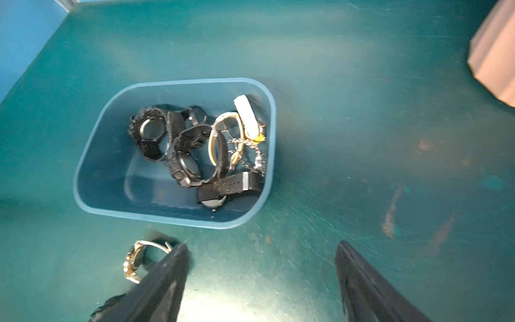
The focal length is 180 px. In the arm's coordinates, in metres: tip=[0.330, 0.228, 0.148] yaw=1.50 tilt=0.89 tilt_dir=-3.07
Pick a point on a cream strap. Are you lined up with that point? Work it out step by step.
Cream strap: at (231, 114)
Where the gripper would land if lowered vertically: (277, 249)
Gap right in the picture: about -0.054 m
Gap up in the picture: about 0.159 m
Picture right, in the arm's axes = (cos(yaw), sin(yaw)) = (cos(1.50), sin(1.50)) = (0.071, 0.997)
Picture up, in the arm's axes = (-sin(yaw), cos(yaw)) = (-0.997, 0.071)
Move = gap right * picture right + gap up * picture up = -0.054 * (0.071, 0.997) + 0.159 * (-0.997, 0.071) = (-0.162, -0.043) m
New position = tip + move = (0.330, 0.228) + (-0.162, -0.043) = (0.168, 0.185) m
Length of the move = sqrt((-0.162)^2 + (-0.043)^2) = 0.168 m
Lined up (within 0.02 m)? 0.168 >= 0.02, so no
